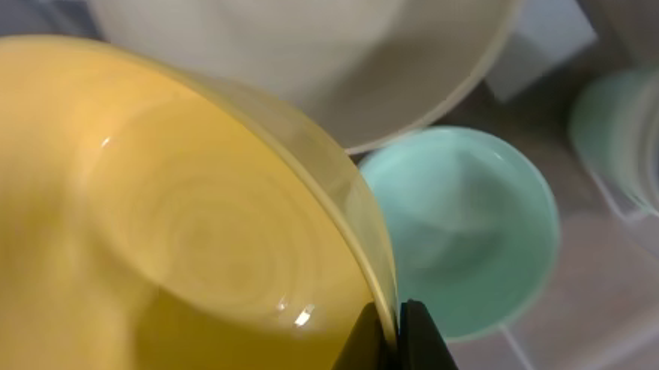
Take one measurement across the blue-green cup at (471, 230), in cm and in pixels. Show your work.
Physical size ~ 11.5 cm
Endpoints: (440, 128), (499, 323)
Apparent size = sqrt((499 - 440)**2 + (323 - 128)**2) = 204 px
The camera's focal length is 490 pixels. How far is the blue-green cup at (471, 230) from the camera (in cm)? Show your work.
Distance from the camera = focal length * physical size / apparent size = 490 * 11.5 / 204 = 27.6 cm
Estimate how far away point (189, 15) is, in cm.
25.2
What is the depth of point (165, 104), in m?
0.132
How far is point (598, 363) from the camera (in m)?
0.336
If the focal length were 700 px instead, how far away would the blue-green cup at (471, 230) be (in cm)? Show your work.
Distance from the camera = focal length * physical size / apparent size = 700 * 11.5 / 204 = 39.5 cm
